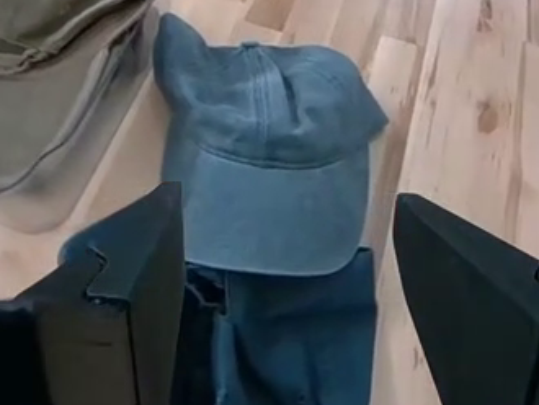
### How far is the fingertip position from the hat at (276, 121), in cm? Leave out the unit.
28.2

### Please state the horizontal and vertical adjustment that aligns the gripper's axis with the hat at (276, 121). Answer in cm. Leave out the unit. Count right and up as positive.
-0.7, -7.4

